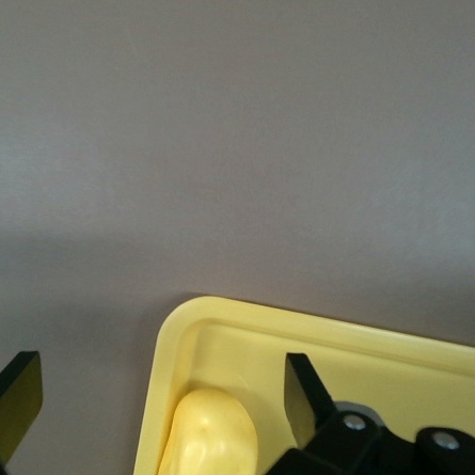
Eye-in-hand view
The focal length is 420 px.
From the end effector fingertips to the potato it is 5.0 in.
